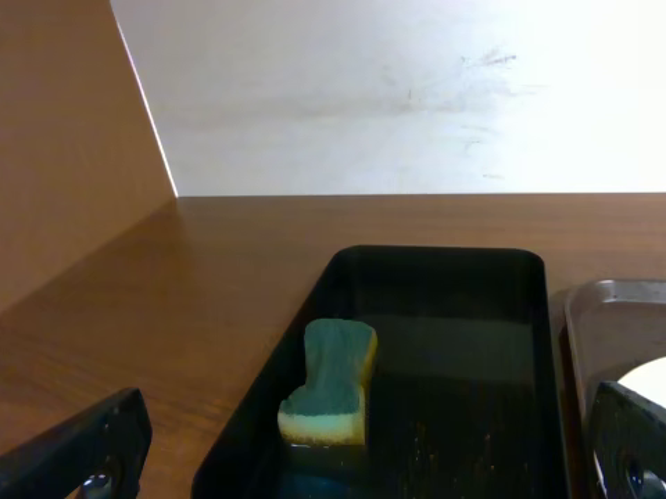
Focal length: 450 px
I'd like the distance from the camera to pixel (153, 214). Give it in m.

0.708 metres.

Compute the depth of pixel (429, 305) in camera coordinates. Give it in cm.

39.8 centimetres.

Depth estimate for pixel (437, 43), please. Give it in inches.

20.4 inches.

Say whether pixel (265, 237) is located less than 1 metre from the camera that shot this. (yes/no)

Yes.

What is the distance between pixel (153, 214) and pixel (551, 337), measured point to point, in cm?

60.0 centimetres.

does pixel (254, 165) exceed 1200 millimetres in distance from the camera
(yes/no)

No.

